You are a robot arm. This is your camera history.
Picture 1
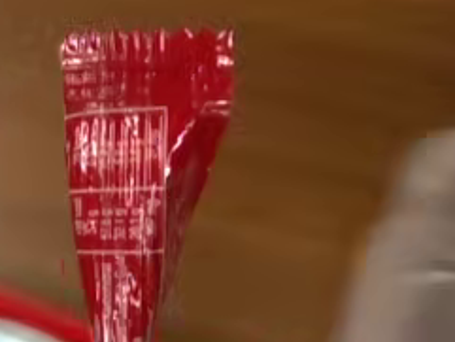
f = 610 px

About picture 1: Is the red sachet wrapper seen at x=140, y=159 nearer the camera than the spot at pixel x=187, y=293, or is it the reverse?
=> the red sachet wrapper seen at x=140, y=159
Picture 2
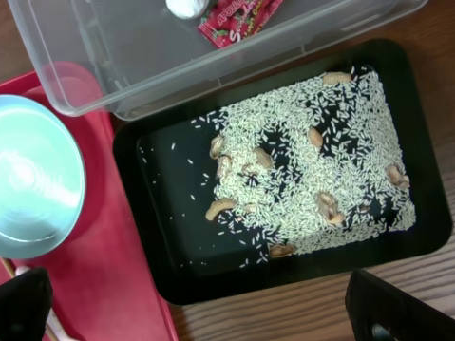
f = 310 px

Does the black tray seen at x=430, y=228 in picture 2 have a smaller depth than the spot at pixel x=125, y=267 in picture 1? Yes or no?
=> no
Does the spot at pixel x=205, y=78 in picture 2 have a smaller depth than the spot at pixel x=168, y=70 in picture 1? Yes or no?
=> no
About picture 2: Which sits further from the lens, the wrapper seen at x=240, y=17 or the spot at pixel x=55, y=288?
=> the spot at pixel x=55, y=288
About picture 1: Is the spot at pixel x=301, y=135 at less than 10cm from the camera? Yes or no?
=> no
